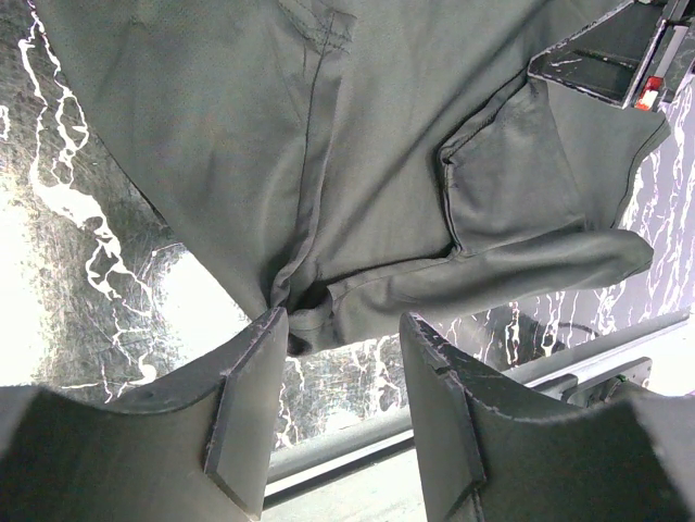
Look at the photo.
Quick check: fingertips to the black cloth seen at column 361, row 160, along the approach axis, how far? roughly 148 mm
Measure the sideways offset of the black cloth from the jaws. right 9 mm
